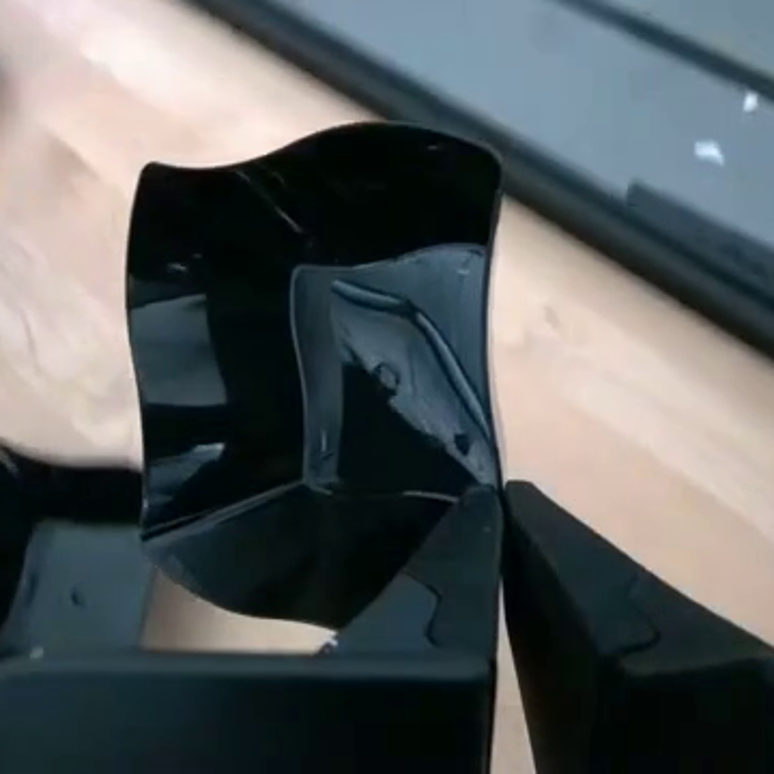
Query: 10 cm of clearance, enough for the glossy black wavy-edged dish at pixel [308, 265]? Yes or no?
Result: Yes
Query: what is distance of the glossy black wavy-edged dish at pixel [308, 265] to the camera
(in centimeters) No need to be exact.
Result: Estimated at 13 cm.
